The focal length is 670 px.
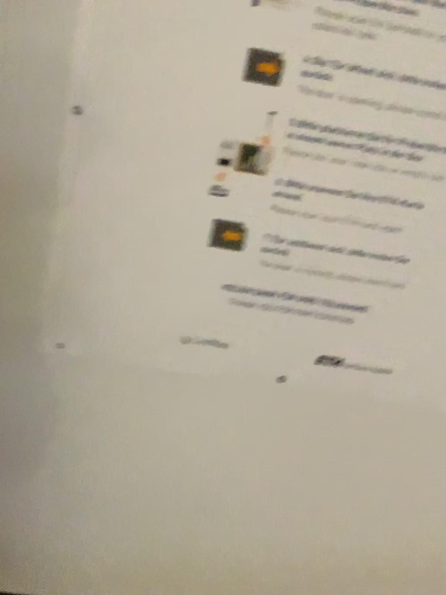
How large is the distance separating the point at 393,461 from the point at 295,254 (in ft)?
1.59

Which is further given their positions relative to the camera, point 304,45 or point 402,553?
point 402,553

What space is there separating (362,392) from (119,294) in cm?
50

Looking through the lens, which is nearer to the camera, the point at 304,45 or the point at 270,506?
the point at 304,45

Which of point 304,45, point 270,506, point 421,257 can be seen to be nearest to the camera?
point 304,45

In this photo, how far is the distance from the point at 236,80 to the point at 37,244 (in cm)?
44

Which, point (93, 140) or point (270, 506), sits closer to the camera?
point (93, 140)

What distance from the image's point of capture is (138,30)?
1.05 metres

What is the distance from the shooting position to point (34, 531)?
133 cm

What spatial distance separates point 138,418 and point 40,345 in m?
0.23

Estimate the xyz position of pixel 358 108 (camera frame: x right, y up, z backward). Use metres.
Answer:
(0.23, 0.32, -1.12)

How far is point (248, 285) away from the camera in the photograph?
120cm

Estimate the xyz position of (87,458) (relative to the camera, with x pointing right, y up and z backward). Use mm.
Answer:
(-263, -313, -1290)

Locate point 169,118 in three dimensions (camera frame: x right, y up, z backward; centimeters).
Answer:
(-9, 30, -109)

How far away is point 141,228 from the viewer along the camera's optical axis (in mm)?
1150

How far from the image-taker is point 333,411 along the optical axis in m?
1.30

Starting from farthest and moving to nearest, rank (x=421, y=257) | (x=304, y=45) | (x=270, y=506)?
(x=270, y=506) → (x=421, y=257) → (x=304, y=45)

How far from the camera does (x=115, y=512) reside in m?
1.33

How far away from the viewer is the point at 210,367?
1249mm

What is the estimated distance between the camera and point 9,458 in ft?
4.19

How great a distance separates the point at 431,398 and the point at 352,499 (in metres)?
0.26

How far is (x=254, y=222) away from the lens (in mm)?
1164

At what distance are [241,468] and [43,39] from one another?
0.86 meters
